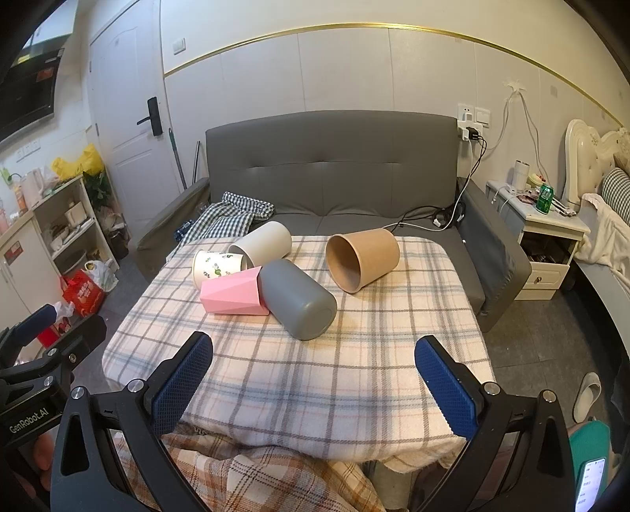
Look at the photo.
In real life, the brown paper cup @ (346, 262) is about 115 mm long.
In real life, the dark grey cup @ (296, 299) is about 115 mm long.
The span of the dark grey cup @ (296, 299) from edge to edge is 66 mm.
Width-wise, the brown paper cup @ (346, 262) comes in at 75 mm.
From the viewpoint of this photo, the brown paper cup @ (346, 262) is 401 mm away.
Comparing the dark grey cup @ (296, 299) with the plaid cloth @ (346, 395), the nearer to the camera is the plaid cloth.
